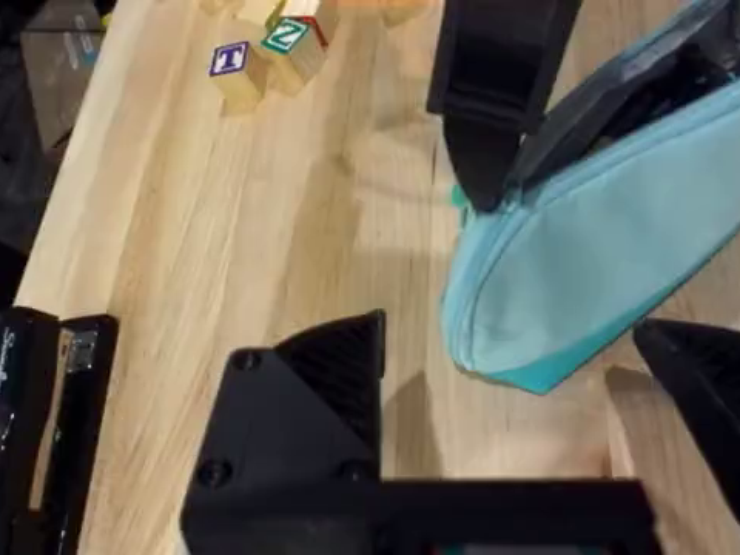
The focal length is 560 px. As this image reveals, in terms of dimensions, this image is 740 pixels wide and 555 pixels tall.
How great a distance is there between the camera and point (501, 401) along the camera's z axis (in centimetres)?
28.9

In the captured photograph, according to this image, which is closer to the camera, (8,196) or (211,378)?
(211,378)

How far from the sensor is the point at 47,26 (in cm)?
205.7

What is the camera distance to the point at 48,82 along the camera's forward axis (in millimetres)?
1916

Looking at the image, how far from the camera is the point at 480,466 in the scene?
0.280m

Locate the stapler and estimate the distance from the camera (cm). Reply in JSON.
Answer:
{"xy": [43, 417], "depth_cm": 33.3}

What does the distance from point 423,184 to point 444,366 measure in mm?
119

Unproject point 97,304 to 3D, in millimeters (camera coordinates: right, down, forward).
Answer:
(-193, 19, 405)

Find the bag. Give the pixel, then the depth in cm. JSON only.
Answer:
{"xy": [637, 232], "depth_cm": 22.1}

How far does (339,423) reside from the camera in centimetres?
12.0

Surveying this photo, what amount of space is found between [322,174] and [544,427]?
21.7cm

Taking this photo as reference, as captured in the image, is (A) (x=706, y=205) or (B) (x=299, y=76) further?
(B) (x=299, y=76)

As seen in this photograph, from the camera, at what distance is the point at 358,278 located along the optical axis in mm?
345

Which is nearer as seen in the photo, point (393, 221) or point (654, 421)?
point (654, 421)

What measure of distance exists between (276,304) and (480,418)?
0.145 metres

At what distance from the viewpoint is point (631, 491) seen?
0.088 meters

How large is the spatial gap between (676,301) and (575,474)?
10.1cm

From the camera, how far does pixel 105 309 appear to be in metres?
0.401

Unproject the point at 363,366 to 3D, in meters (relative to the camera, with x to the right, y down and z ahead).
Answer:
(-0.002, 0.023, 0.143)
